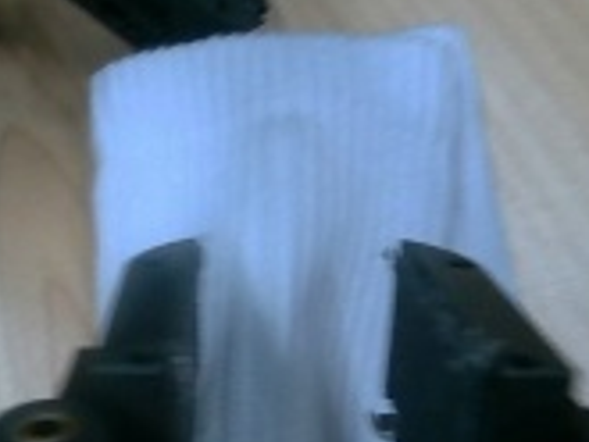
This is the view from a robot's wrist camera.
Determine whether the spot at (155, 415) or the sock at (294, 183) is closer to the camera. Answer "unknown" if you can't see it.
Answer:
Looking at the spot at (155, 415) and the sock at (294, 183), the camera sits closer to the spot at (155, 415).
